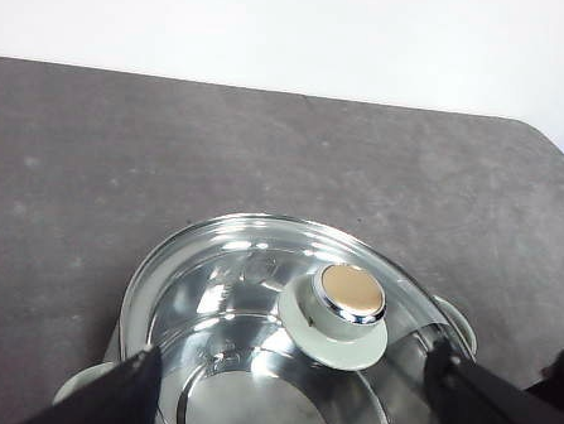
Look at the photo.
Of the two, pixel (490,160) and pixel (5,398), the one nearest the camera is pixel (5,398).
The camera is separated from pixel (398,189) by 32 in.
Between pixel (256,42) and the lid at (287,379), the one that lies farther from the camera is pixel (256,42).
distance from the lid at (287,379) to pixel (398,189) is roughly 17 in
